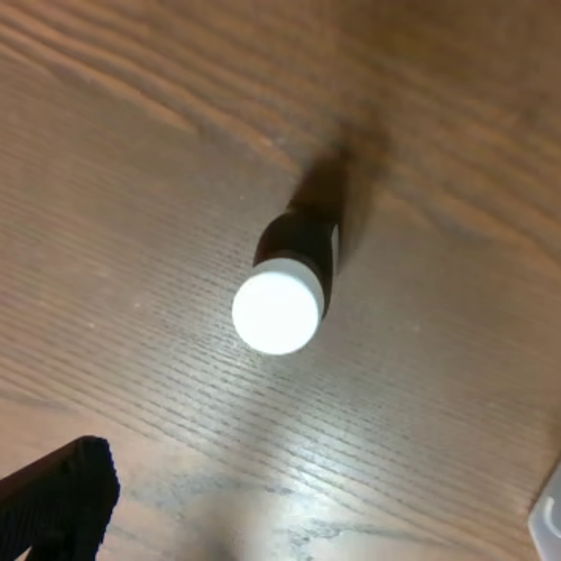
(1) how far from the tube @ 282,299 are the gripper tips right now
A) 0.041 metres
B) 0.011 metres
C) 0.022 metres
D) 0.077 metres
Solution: D
